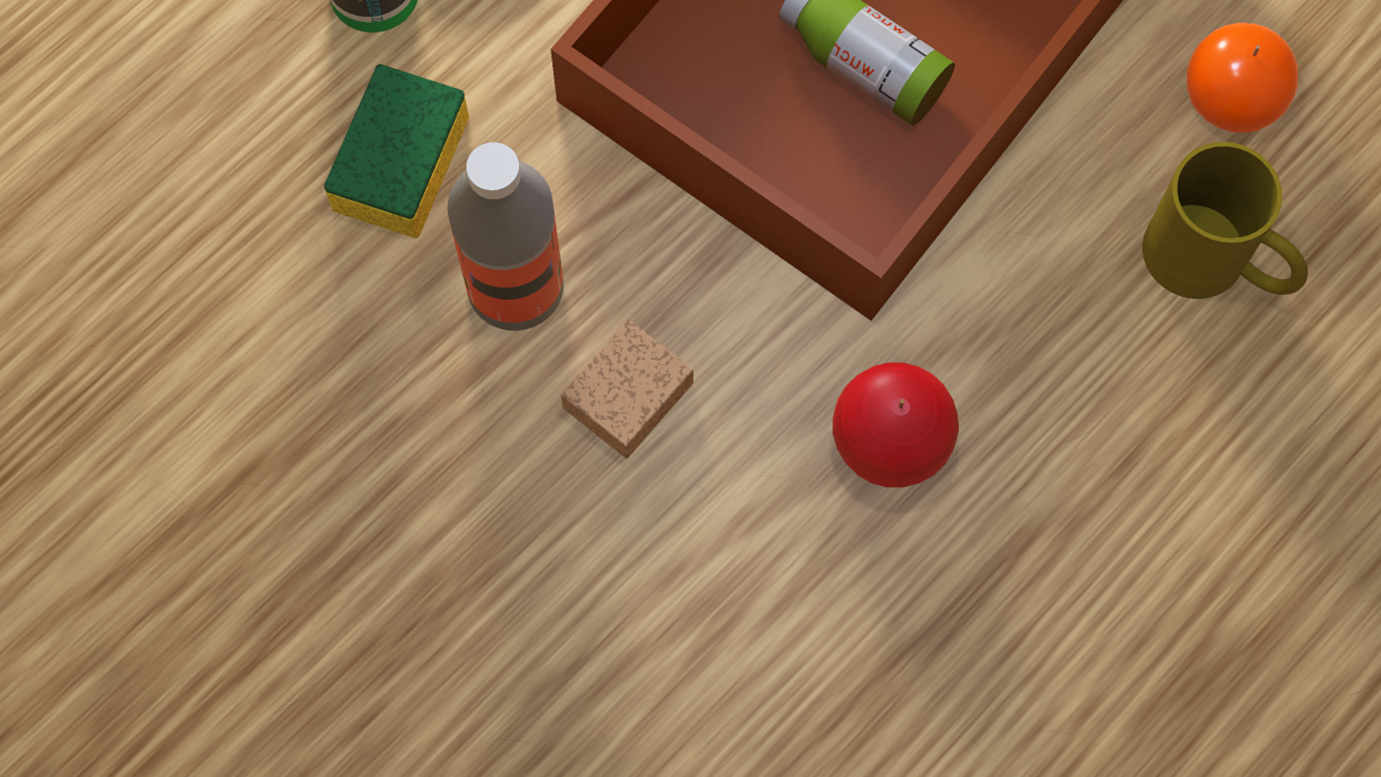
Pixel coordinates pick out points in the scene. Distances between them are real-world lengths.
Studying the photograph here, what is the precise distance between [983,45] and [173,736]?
695mm

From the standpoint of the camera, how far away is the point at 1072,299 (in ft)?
4.763

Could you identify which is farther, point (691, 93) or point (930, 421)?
point (691, 93)

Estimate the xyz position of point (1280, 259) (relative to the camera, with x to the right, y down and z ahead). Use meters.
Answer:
(0.387, -0.084, 1.461)

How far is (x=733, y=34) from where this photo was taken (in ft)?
4.956

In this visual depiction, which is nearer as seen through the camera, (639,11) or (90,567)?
(90,567)

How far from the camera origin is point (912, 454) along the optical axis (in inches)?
53.22

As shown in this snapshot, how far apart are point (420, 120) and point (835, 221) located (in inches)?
10.98

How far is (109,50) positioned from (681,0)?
388 mm

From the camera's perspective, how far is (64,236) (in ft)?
4.802

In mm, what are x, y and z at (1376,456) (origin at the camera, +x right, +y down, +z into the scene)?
(436, 43, 1418)

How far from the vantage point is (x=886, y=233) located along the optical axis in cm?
146.3

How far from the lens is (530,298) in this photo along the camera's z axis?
1397 millimetres

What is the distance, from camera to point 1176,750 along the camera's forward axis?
1.356 meters

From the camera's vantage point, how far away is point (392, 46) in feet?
4.953

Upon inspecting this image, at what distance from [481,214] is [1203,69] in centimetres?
49.0
